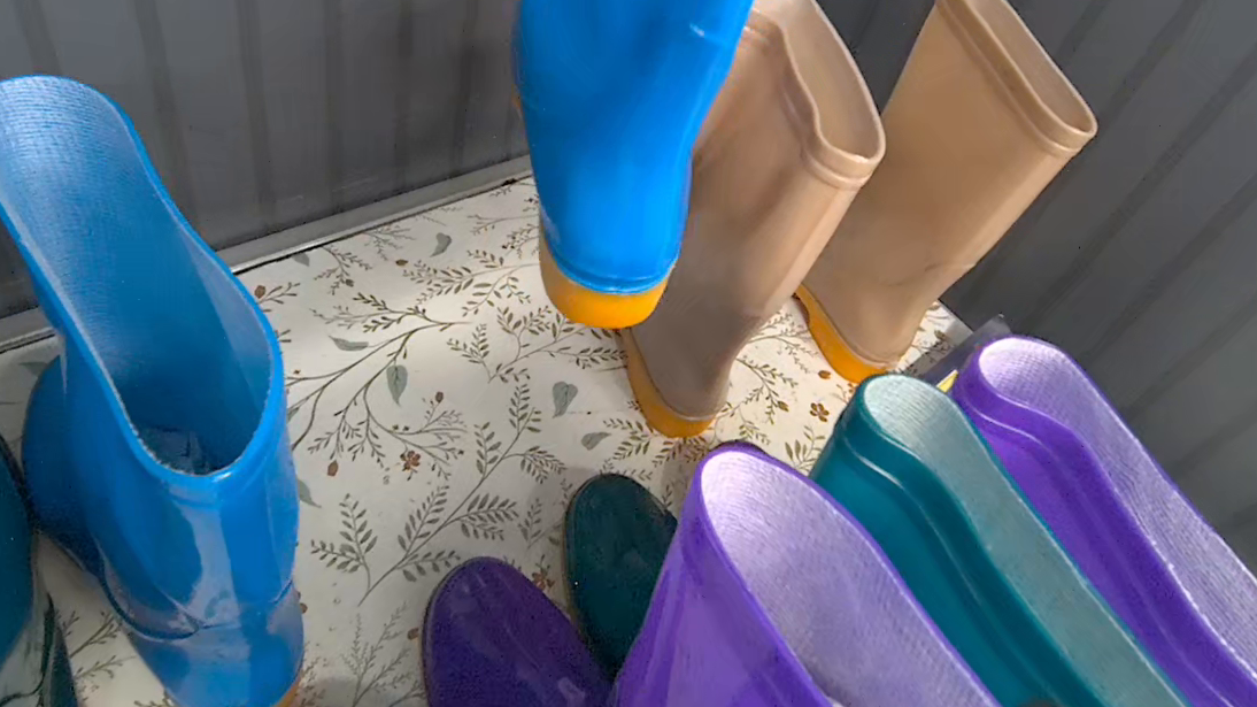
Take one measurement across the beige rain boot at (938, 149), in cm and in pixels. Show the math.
Actual size ~ 25.5 cm
Opposite edges: (804, 306), (1034, 39)
Apparent size = sqrt((1034 - 804)**2 + (306 - 39)**2) = 352 px
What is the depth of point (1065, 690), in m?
0.218
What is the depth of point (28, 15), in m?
0.421
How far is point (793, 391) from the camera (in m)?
0.627
